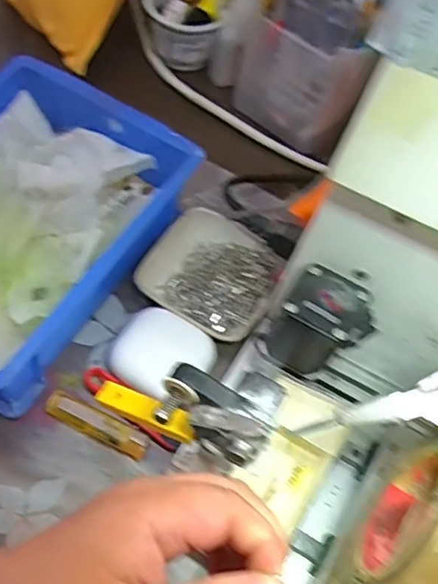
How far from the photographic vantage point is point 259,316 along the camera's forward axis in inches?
17.52

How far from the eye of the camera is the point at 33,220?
0.43 meters

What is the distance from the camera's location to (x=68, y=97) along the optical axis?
47.9 centimetres

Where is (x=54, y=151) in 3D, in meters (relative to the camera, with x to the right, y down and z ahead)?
(-0.132, -0.108, 0.458)

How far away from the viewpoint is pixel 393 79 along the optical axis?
24.1 centimetres

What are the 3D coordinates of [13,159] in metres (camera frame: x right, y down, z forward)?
(-0.165, -0.103, 0.454)

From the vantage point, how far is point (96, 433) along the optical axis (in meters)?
0.39

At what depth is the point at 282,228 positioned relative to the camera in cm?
44.7

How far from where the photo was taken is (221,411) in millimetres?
282

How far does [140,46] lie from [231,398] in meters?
0.42

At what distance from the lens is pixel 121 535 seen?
0.18 m

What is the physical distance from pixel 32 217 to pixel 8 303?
0.07m

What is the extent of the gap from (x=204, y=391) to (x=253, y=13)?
366 millimetres

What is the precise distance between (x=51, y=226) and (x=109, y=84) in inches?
8.29

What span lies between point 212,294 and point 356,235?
0.13 m

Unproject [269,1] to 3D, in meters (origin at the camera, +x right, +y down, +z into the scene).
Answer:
(0.032, -0.220, 0.508)

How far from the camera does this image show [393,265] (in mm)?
363
